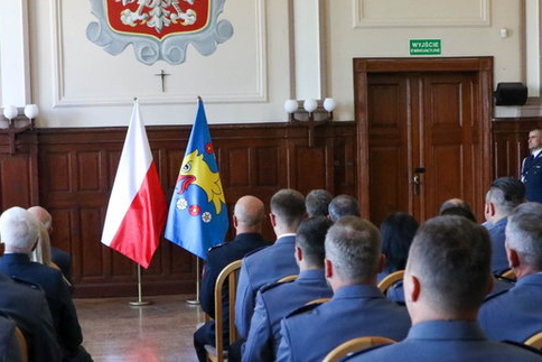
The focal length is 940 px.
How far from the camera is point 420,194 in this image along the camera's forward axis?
10.7 metres

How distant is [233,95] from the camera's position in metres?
10.2

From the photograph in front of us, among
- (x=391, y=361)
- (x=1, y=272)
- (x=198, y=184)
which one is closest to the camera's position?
(x=391, y=361)

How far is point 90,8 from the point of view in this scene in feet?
32.9

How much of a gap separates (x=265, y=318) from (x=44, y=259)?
1797mm

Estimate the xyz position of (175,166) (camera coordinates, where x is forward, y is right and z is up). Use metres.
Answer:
(10.13, -1.04, 0.16)

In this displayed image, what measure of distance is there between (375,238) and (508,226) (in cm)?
53

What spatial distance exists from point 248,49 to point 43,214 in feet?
15.0

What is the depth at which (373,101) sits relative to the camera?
34.7 feet

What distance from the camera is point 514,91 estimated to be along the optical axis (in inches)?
414

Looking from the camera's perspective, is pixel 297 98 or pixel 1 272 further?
pixel 297 98

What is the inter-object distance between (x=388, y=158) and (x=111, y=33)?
3348 millimetres

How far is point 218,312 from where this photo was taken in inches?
177

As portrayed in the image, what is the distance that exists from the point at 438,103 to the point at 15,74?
15.3ft

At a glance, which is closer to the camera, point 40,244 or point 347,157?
point 40,244

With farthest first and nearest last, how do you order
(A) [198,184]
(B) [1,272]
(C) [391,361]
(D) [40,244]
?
1. (A) [198,184]
2. (D) [40,244]
3. (B) [1,272]
4. (C) [391,361]

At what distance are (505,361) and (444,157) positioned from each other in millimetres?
9006

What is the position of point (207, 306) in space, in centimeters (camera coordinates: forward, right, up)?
(506, -34, -68)

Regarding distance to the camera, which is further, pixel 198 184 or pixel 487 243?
pixel 198 184

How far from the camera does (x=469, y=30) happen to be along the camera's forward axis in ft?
34.7

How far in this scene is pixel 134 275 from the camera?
10.0 metres

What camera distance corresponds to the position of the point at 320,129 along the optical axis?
33.9ft

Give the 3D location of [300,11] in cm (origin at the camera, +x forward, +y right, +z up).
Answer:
(1030, 32, 183)
